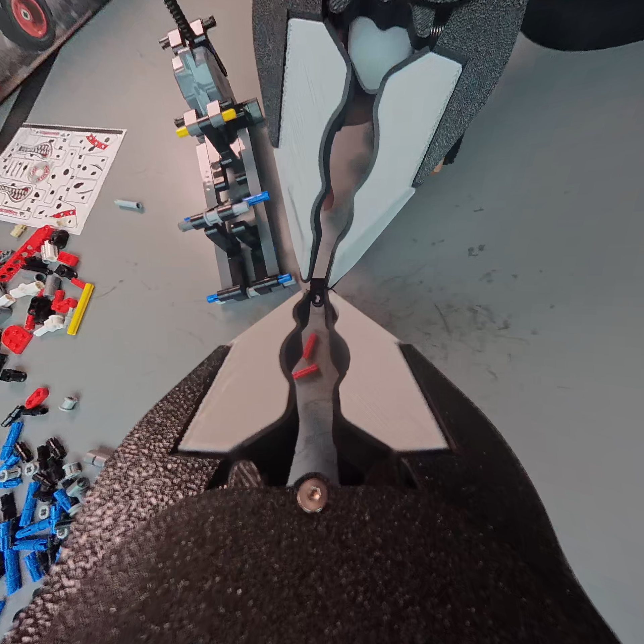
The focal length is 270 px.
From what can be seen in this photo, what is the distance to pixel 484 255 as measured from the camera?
0.16m

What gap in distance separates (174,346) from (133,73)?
281mm

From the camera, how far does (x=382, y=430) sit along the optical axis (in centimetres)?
6.8

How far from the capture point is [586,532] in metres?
0.12

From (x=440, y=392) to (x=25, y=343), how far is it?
288 mm

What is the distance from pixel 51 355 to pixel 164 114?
220 millimetres

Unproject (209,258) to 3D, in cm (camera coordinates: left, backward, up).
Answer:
(8.1, -19.4, 4.5)

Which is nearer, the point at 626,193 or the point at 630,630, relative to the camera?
the point at 630,630

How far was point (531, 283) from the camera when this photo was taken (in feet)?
0.49

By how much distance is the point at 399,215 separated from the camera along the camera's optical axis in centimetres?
17.4

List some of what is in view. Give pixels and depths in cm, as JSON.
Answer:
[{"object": "grey table", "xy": [487, 244], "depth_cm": 15.9}, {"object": "sticker sheet", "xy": [52, 174], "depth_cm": 24.8}, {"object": "loose grey tube", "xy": [129, 205], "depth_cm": 21.6}]

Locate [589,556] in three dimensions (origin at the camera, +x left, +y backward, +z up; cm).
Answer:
(-11.7, -11.8, -10.2)

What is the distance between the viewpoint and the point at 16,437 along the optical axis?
18.5cm

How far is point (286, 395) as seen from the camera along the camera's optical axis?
77mm

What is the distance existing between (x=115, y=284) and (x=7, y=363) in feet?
0.33

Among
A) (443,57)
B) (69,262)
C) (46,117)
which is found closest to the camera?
(443,57)

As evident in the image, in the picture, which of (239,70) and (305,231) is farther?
(239,70)

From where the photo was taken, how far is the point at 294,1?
9.5 centimetres
